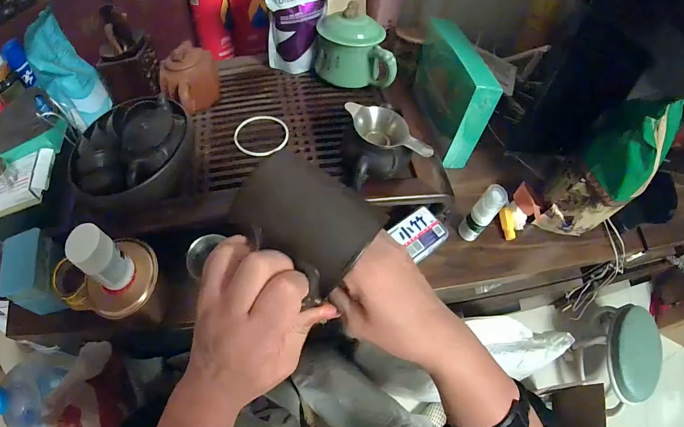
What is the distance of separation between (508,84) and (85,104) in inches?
27.86

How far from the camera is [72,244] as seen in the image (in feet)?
0.86

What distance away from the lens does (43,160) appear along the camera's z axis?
34.7cm

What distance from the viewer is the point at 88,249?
26.7cm

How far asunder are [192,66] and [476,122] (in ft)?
1.27

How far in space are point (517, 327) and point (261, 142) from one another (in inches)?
21.80

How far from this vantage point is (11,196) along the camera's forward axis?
0.32m

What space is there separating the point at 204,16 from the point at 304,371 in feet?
2.10

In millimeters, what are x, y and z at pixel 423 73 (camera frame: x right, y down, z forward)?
(143, -237, 553)

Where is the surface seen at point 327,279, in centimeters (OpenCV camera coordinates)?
(-1.0, 4.4, 23.7)

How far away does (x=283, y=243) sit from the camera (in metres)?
0.23

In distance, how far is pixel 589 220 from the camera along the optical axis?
0.44 m

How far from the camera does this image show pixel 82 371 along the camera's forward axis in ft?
1.34

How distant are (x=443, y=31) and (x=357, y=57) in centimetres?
14.7

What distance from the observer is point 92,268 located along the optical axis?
27.6 centimetres

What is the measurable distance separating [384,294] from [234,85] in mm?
416

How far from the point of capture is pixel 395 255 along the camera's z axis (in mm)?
239

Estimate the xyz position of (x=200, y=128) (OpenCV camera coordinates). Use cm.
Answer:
(-18.8, -12.3, 44.7)
